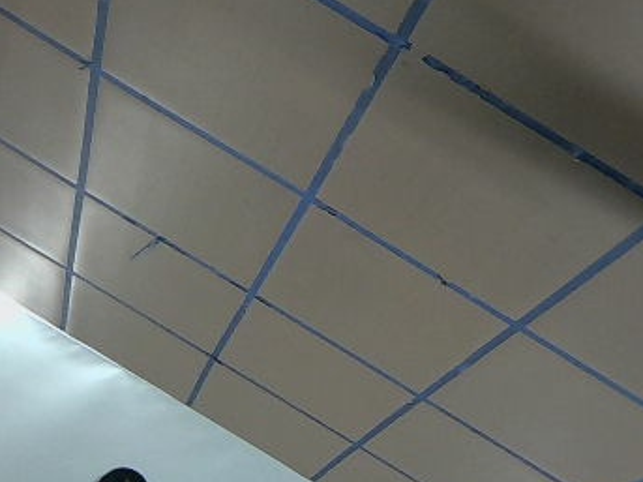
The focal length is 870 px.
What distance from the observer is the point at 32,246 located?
124.1 centimetres

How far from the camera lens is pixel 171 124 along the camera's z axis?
852 mm

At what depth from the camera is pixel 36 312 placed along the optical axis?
1437 millimetres

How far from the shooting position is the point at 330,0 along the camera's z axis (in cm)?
63.7

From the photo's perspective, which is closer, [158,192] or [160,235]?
[158,192]

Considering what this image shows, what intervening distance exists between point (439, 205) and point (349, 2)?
0.213 meters

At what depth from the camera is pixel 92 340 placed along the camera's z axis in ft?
4.660

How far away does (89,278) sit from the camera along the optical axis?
124.0 centimetres

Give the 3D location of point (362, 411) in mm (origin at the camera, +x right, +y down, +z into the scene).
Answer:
(55, 226, 1166)

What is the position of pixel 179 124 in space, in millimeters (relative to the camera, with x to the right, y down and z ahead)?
(-139, -113, 846)

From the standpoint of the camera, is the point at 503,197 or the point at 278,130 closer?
the point at 503,197

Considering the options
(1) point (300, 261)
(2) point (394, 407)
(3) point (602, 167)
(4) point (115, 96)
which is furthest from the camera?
(2) point (394, 407)

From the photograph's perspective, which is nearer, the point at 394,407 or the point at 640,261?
the point at 640,261

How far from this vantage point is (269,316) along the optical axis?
3.537ft

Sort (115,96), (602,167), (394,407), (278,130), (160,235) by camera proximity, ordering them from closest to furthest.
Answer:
(602,167) → (278,130) → (115,96) → (160,235) → (394,407)

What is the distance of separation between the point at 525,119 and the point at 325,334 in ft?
1.573

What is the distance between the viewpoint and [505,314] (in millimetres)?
847

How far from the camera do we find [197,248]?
1027mm

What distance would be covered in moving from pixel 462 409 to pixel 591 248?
376 mm

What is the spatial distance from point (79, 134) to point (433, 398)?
1.672 ft

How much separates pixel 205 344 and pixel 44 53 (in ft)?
1.670

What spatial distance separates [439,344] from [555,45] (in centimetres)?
44.2

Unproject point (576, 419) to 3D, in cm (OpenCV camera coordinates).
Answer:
(27.3, 19.1, 94.2)
